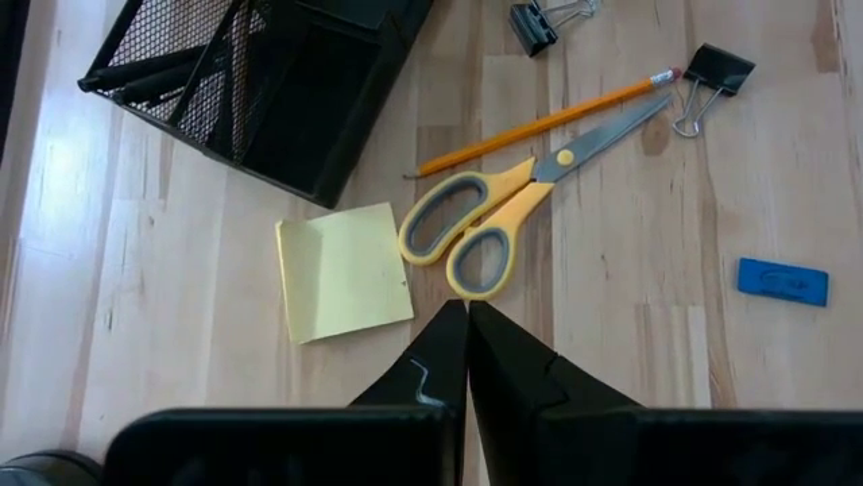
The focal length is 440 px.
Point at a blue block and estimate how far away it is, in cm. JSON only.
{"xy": [786, 282], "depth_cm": 24.7}
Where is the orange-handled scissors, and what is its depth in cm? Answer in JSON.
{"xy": [529, 180], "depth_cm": 27.4}
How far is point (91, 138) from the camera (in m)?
0.321
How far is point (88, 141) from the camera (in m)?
0.321
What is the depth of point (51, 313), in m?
0.303
